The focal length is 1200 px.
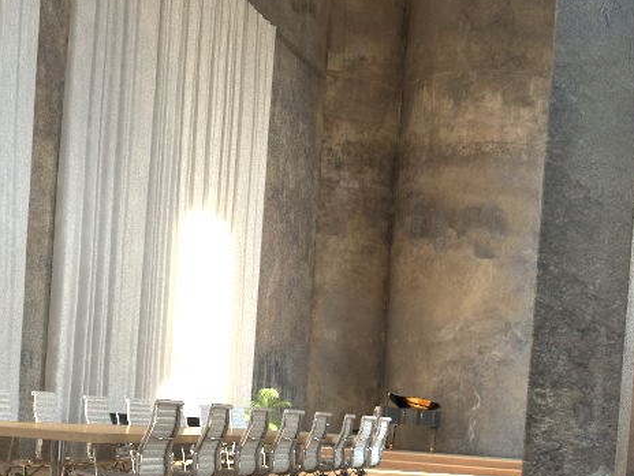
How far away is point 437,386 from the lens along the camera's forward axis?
2729 centimetres

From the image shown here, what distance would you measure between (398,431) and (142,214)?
1047 cm

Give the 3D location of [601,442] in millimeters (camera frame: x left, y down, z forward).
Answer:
(-1352, 951, 5572)

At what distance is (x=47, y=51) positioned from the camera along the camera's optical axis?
17.6 meters

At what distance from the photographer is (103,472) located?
8.60 metres

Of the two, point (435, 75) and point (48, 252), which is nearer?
point (48, 252)

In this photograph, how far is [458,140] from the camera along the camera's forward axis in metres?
28.1

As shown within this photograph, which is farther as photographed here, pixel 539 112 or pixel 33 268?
pixel 539 112

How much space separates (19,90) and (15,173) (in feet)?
3.42

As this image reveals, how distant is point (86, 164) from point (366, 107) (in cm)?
1240

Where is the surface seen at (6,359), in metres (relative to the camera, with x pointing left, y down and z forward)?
(4.04, 1.60, 16.14)

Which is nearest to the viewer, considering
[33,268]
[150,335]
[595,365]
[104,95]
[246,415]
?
[595,365]

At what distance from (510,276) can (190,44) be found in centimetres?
939

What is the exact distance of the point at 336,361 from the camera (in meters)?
28.6

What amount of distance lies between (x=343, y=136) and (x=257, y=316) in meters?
5.98

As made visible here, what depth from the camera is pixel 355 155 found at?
29.4 m

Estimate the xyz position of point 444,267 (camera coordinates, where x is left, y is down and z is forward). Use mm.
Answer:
(-2913, 656, 27715)

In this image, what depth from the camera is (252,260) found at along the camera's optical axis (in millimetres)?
24462

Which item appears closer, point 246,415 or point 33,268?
point 33,268

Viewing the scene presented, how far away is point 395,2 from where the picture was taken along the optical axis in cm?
3044

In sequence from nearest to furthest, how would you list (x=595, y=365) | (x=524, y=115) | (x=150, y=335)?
(x=595, y=365) → (x=150, y=335) → (x=524, y=115)

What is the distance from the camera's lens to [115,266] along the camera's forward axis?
1889cm

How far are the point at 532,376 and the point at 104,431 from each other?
395 cm
